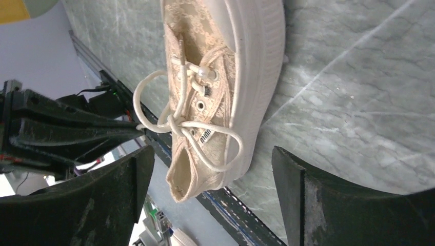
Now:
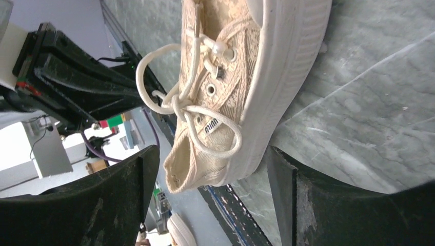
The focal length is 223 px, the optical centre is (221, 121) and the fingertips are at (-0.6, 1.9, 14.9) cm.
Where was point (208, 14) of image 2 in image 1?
[187, 42]
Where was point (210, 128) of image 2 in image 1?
[205, 138]
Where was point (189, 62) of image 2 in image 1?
[177, 85]
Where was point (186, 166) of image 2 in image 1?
[187, 176]
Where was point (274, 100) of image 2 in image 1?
[254, 106]
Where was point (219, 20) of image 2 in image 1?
[197, 47]
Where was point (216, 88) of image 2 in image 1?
[205, 104]
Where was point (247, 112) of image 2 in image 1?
[234, 119]
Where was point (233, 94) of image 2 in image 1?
[220, 106]
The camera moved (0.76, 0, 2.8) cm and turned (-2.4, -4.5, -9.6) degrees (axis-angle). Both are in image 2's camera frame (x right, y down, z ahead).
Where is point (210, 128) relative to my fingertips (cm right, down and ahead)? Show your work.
In image 1: (205, 138)
Lens distortion: small
Without the rotation = (205, 138) rotated by (2.4, 4.5, 9.6) degrees = (221, 127)
Shift in x = 221 - 210 = 11 px
Pixels from centre = 221 - 221 = 0 px
Depth = (focal length * move right - pixels from centre * move ahead) / shift = (223 * 0.76 - 0 * 2.8) / 11 = (169.48 - 0) / 11 = 169.48 / 11 = 15.4 cm
Right of the camera = (x - centre x) * depth / focal length = (210 - 221) * 15.4 / 223 = -0.8 cm
Down from the camera = (y - centre y) * depth / focal length = (128 - 121) * 15.4 / 223 = 0.5 cm
From the fingertips = (right, down, depth) - fingertips = (-0.8, 0.5, 15.4) - (-0.6, 1.9, 14.9) = (-0.2, -1.4, 0.5) cm
Between the fingers? maybe
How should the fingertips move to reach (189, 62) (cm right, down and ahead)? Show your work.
In image 1: (177, 85)
Lens distortion: small
Without the rotation = (177, 85) rotated by (2.4, 4.5, 9.6) degrees = (202, 70)
Shift in x = 202 - 189 = 13 px
Pixels from centre = 202 - 221 = -19 px
Depth = (focal length * move right - pixels from centre * move ahead) / shift = (223 * 0.76 - (-19) * 2.8) / 13 = (169.48 - (-53.2)) / 13 = 222.68 / 13 = 17.1 cm
Right of the camera = (x - centre x) * depth / focal length = (189 - 221) * 17.1 / 223 = -2.5 cm
Down from the camera = (y - centre y) * depth / focal length = (62 - 121) * 17.1 / 223 = -4.5 cm
From the fingertips = (right, down, depth) - fingertips = (-2.5, -4.5, 17.1) - (-0.6, 1.9, 14.9) = (-1.9, -6.4, 2.2) cm
Between the fingers? no
